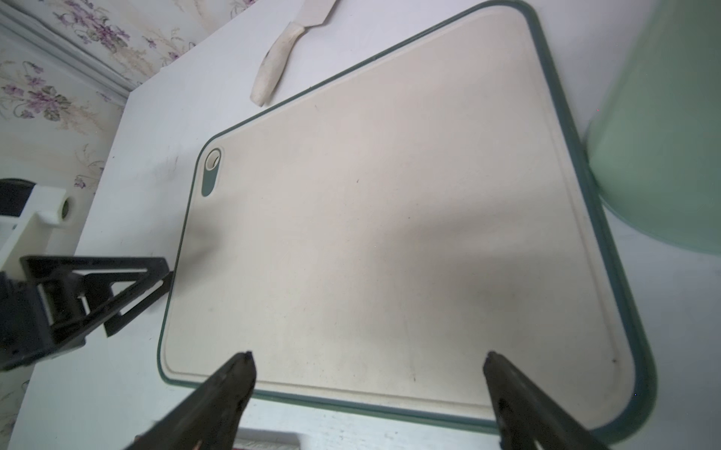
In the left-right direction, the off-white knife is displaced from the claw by 4.7 inches to the left.
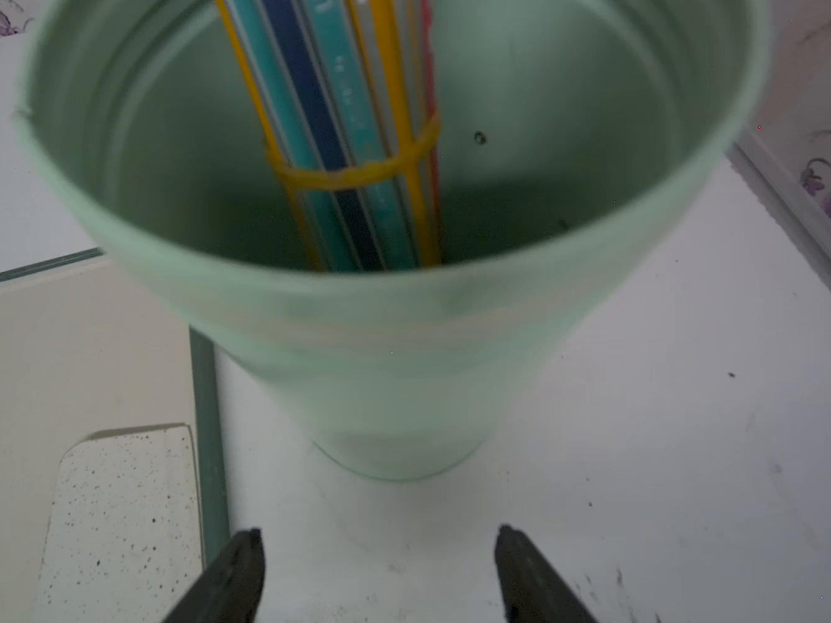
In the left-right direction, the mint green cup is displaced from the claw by 2.0 inches to the right.
